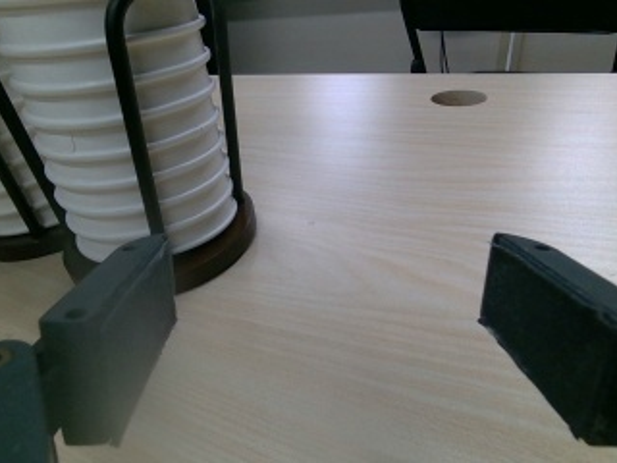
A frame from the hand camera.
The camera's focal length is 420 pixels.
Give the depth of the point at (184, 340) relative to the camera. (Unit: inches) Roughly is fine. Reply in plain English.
From the viewpoint of this photo, the point at (184, 340) is 7 in away.

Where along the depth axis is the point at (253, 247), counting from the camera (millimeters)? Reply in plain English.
The camera is separated from the point at (253, 247) by 231 mm.

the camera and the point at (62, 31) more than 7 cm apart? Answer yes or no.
yes

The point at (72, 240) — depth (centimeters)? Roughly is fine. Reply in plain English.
The range from the camera to the point at (72, 240) is 22 cm.

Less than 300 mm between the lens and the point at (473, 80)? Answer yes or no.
no

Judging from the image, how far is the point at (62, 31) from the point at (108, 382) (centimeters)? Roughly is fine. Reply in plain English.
The 3D distance between the point at (62, 31) and the point at (108, 382) comes to 14 cm.

